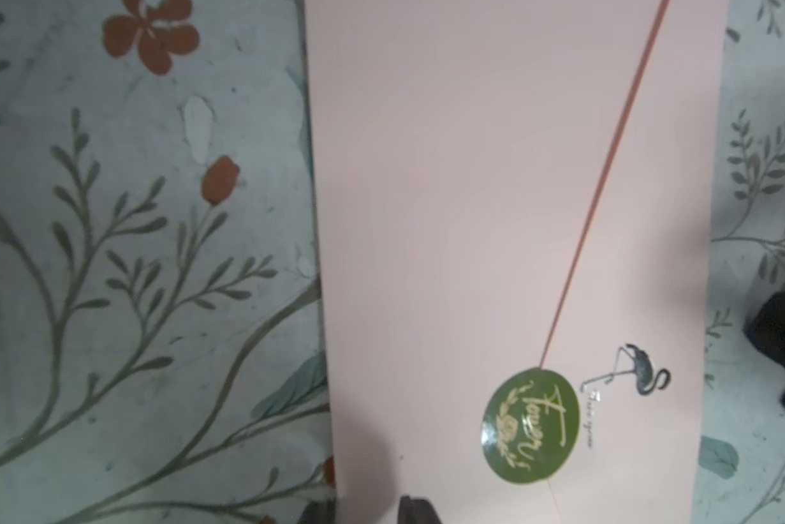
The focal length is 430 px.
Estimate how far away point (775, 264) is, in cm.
12.3
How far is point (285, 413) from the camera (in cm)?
9.4
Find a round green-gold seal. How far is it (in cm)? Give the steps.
Pixel: (530, 424)
Opposite edges: (509, 481), (552, 370)
Size in the image = √((552 − 509)² + (481 − 370)²) = 119 px
Actual size ≈ 2.8 cm
Distance = focal length × actual size / size in the image = 430 × 2.8 / 119 = 10.1 cm
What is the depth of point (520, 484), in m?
0.109
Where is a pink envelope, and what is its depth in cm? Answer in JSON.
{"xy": [517, 46], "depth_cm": 9.6}
